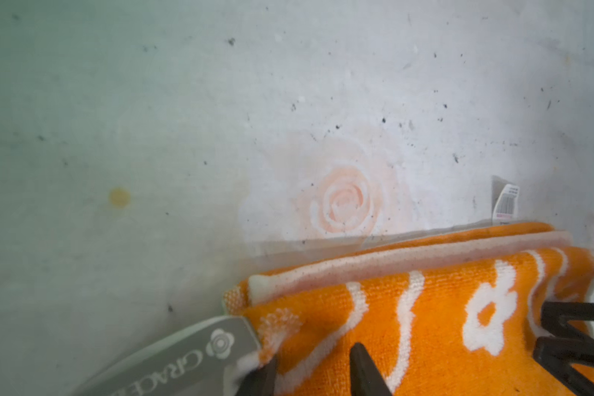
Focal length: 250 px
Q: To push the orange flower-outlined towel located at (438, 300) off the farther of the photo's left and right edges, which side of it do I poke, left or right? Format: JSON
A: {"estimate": "right"}
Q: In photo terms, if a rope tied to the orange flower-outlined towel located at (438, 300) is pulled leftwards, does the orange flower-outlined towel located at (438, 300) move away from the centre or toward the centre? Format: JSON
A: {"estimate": "toward the centre"}
